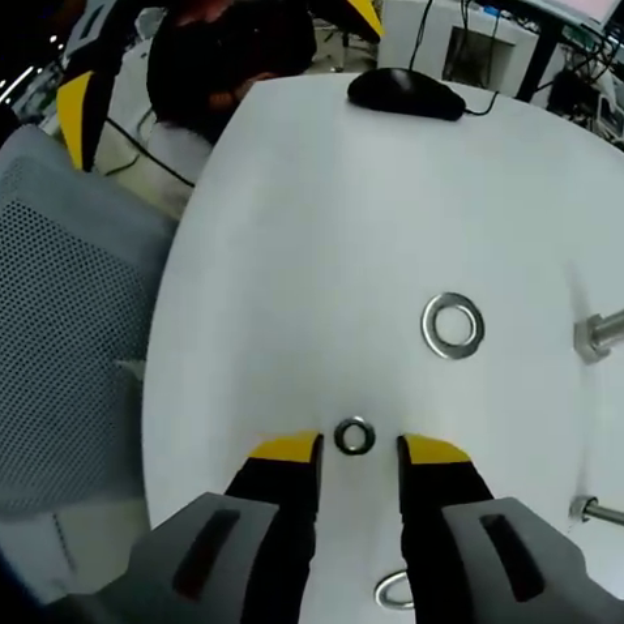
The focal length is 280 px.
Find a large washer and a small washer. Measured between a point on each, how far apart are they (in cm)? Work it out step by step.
Large washer: at (454, 325), depth ≈ 13.6 cm
Small washer: at (354, 437), depth ≈ 12.1 cm
Offset in the image plane ≈ 7.4 cm
Depth offset = 13.6 − 12.1 = 1.5 cm
Total distance = √(offset in the image plane² + depth offset²) = √(7.4² + 1.5²) = 7.6 cm
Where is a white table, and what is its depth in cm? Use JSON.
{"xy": [313, 233], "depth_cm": 15.5}
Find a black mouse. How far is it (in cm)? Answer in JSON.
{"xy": [406, 93], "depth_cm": 17.9}
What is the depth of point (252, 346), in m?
0.135
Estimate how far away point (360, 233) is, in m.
0.155
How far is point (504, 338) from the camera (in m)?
0.133
